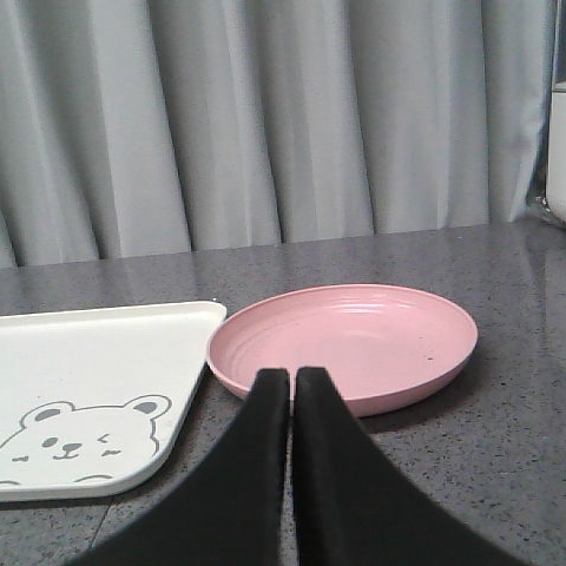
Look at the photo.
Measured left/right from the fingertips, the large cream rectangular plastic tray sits 17 cm to the left.
